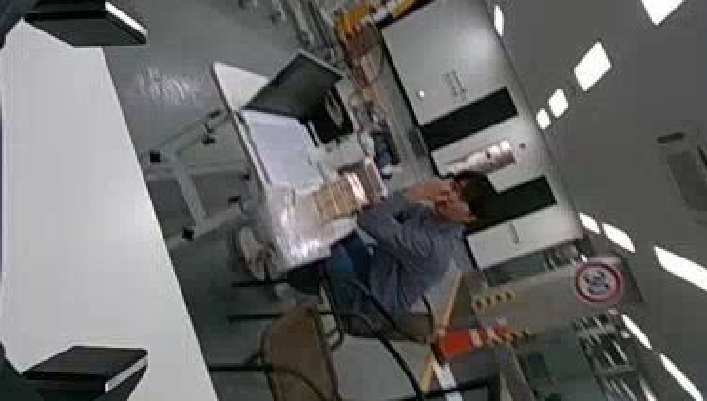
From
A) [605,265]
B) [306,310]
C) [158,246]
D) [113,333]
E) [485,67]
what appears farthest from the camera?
[485,67]

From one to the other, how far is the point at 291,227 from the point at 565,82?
5.96 m

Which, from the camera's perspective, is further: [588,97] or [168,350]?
[588,97]

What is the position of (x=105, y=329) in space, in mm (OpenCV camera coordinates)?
(-273, 142, 448)

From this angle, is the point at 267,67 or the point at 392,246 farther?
the point at 267,67

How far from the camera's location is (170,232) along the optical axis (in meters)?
1.76

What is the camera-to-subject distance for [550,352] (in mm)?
8982

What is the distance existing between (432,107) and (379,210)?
8.80 m

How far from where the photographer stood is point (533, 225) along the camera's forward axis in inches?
359.91

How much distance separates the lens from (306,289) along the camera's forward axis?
1952mm

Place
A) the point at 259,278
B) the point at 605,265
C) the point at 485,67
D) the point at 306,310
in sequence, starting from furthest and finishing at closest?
the point at 485,67 > the point at 605,265 > the point at 259,278 > the point at 306,310

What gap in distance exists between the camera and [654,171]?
413.3 cm

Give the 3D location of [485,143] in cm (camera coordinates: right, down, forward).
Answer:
(299.5, -129.9, 940.3)

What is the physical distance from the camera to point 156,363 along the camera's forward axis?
488mm

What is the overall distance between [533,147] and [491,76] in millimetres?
1859

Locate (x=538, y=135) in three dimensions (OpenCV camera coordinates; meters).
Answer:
(4.060, -1.421, 9.073)

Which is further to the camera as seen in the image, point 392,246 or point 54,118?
point 392,246

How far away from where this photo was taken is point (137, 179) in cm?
56.4

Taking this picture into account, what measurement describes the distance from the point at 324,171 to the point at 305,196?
257 millimetres

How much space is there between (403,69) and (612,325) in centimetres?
723.2

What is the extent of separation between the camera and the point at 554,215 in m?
9.00

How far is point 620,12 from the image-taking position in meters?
3.49

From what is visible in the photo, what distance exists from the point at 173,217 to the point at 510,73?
9.04 metres
